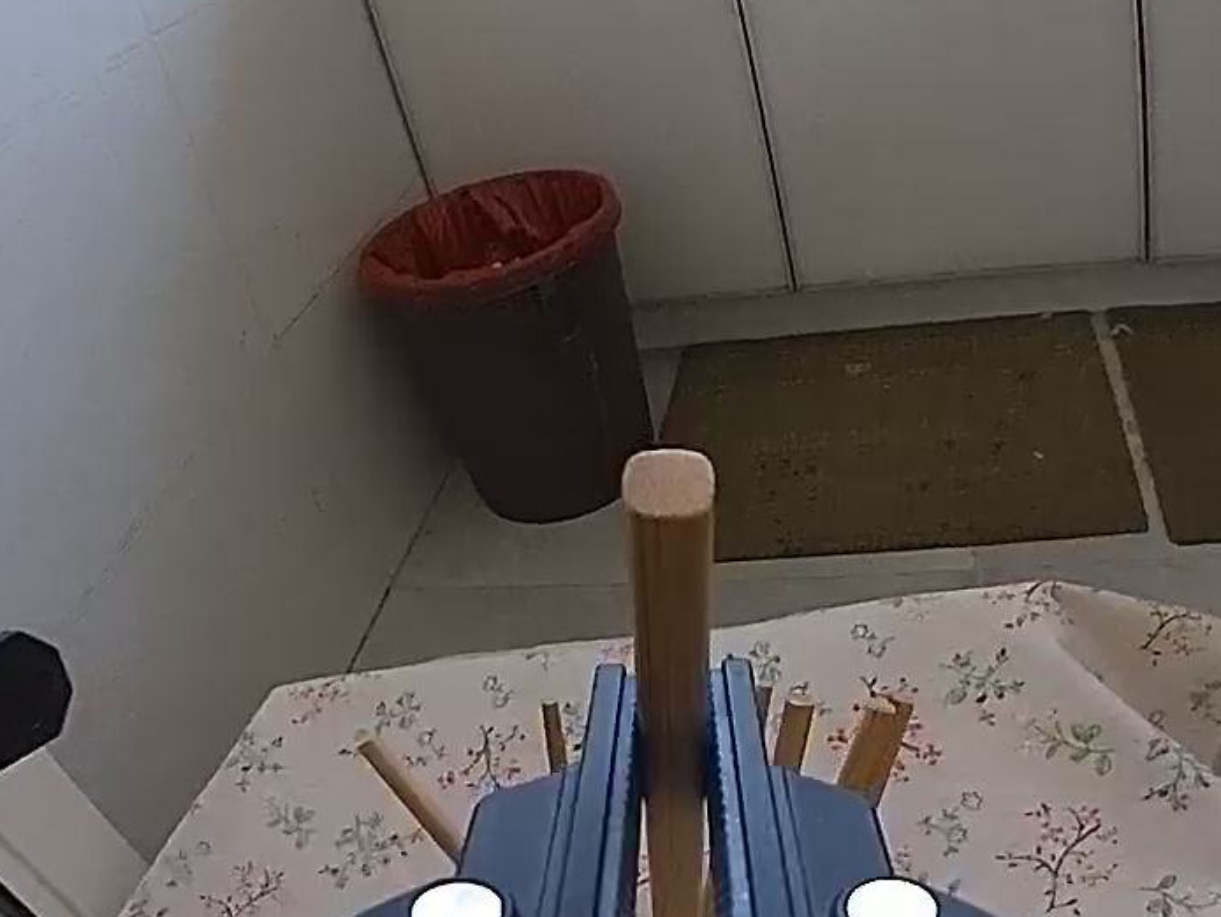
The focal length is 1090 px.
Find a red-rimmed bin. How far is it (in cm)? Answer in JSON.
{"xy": [502, 286], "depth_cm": 94.4}
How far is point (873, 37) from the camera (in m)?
1.03
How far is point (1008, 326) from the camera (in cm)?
121.7
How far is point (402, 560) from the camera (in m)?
1.13
